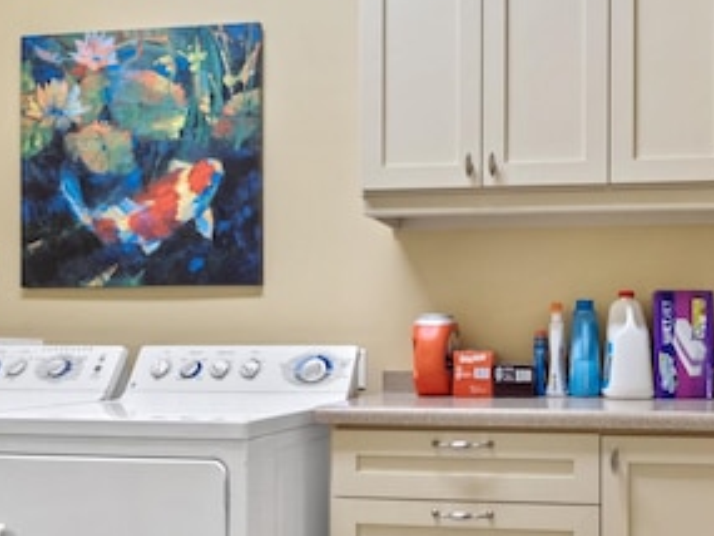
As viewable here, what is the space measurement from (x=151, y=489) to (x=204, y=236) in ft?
3.55

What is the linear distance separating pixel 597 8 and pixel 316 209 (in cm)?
105

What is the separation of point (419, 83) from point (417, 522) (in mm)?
1125

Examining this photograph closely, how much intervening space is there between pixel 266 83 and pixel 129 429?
4.23 feet

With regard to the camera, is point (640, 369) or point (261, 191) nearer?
point (640, 369)

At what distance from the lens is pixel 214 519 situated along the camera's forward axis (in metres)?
1.63

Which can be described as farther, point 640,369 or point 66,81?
point 66,81

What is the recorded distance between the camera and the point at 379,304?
7.91 ft

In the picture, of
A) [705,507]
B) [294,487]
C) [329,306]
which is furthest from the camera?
[329,306]

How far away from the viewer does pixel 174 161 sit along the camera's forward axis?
266 cm

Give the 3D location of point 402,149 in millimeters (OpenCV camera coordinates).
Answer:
(134, -313, 2086)

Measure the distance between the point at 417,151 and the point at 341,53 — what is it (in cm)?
60

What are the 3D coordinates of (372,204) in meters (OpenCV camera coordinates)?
(0.06, -0.17, 2.15)

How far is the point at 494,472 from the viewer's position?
1663mm

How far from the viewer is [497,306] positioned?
7.50ft

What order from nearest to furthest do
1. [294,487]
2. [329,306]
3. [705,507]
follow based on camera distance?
[705,507] < [294,487] < [329,306]

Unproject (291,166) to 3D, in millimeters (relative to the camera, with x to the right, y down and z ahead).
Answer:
(-180, -312, 2545)

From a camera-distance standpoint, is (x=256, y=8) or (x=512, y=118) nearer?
(x=512, y=118)

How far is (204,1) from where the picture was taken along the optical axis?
270 cm

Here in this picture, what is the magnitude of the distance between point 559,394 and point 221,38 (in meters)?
1.55

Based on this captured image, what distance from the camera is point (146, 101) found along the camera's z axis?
2.71 m

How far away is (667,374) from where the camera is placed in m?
1.95

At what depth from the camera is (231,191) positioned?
8.47ft
